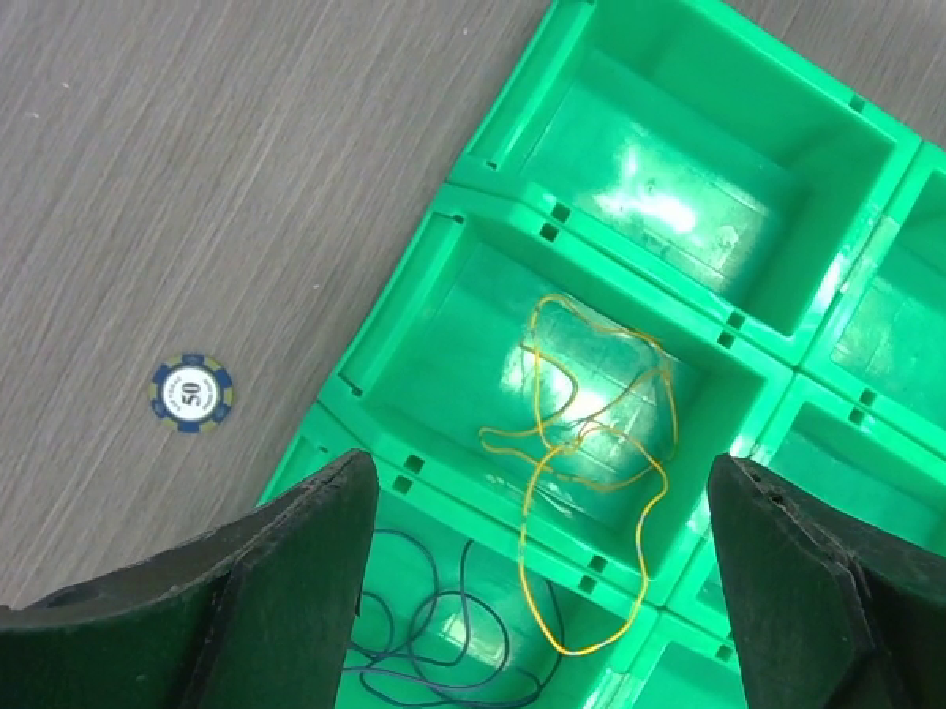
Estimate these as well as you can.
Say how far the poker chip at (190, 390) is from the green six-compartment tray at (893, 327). Approximately 38.0 cm
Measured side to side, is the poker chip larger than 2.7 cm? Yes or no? Yes
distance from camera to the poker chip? Approximately 34.4 cm
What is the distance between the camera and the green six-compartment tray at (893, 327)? Approximately 38.6 cm
